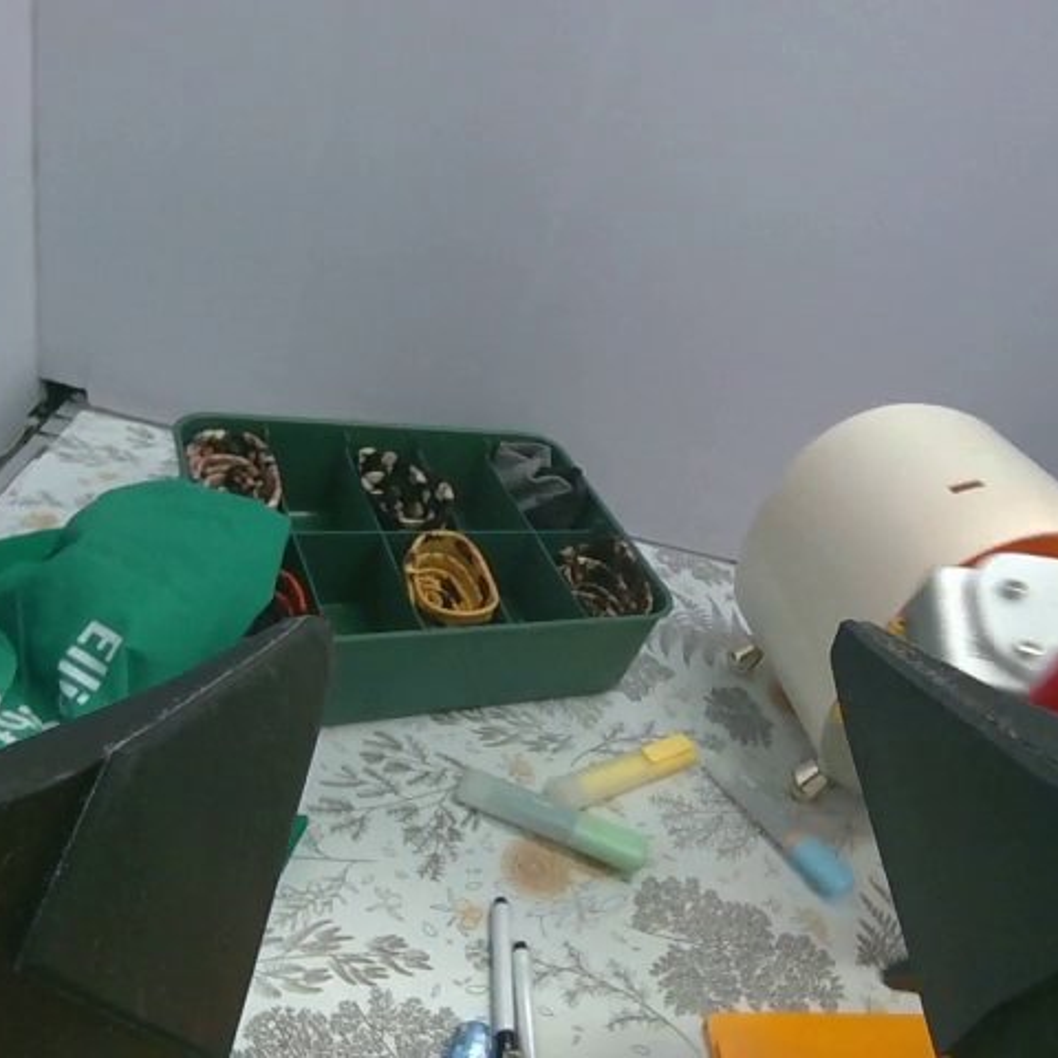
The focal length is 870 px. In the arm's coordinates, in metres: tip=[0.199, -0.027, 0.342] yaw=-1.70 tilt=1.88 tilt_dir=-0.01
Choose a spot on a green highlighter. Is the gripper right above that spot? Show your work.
Green highlighter: at (490, 794)
Spot straight below the gripper: below the picture
Gap right in the picture ≈ 0.048 m
Gap up in the picture ≈ 0.238 m
Picture right, in the arm's axes = (cos(yaw), sin(yaw)) = (cos(-1.70), sin(-1.70)) = (-0.129, -0.992)
Picture up, in the arm's axes = (-sin(yaw), cos(yaw)) = (0.992, -0.129)
Move = gap right × picture right + gap up × picture up = 0.048 × (-0.129, -0.992) + 0.238 × (0.992, -0.129) = (0.230, -0.078) m
Goal = tip + move = (0.199, -0.027) + (0.230, -0.078) = (0.429, -0.105) m
Length of the move = √(0.230² + (-0.078)²) = 0.243 m
Lined up (within 0.02 m)? 0.243 ≥ 0.02, so no
